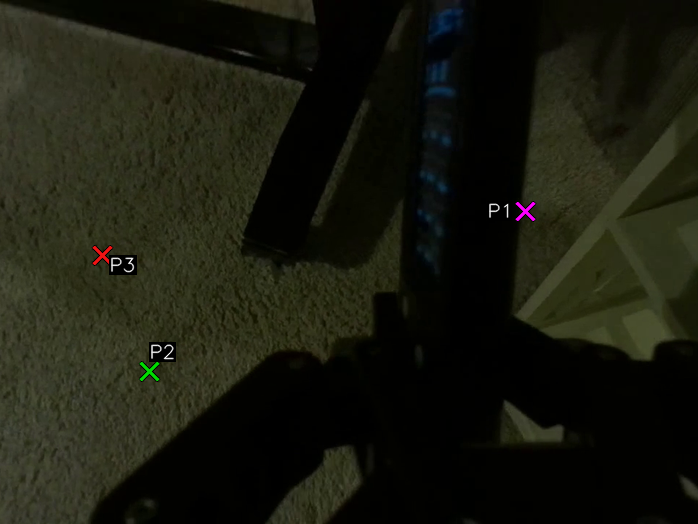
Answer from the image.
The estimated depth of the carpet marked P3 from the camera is seventy-eight centimetres.
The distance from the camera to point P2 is seventy-one centimetres.
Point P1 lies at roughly seventy-six centimetres from the camera.
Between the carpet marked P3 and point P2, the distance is nineteen centimetres.
